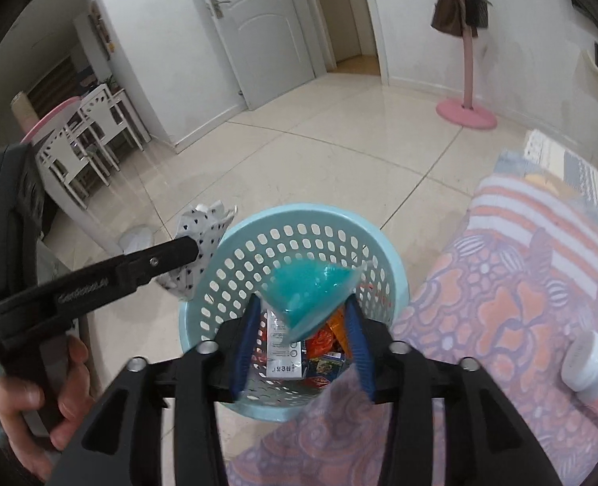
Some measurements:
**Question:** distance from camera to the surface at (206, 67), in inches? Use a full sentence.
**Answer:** The surface at (206, 67) is at a depth of 52.2 inches.

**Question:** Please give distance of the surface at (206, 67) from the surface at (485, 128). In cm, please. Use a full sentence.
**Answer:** Measured in 3D, the distance from the surface at (206, 67) to the surface at (485, 128) is 179.4 centimeters.

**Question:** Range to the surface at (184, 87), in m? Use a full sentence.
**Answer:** In this image, the depth of the surface at (184, 87) is roughly 1.318 meters.

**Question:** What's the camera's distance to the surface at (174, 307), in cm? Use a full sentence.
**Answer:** In camera coordinates, the surface at (174, 307) has a depth of 71.0 centimeters.

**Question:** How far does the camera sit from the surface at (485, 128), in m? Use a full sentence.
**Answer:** The range from the camera to the surface at (485, 128) is 0.860 meters.

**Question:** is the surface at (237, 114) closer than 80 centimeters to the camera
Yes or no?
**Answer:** no

